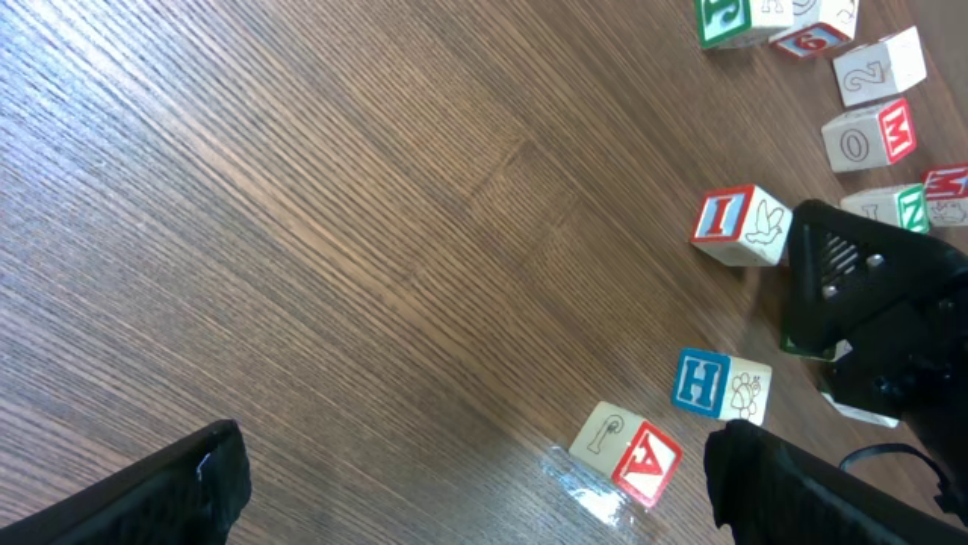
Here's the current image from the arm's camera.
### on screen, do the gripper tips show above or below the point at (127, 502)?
above

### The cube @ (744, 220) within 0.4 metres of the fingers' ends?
yes

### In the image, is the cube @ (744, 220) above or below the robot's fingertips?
above

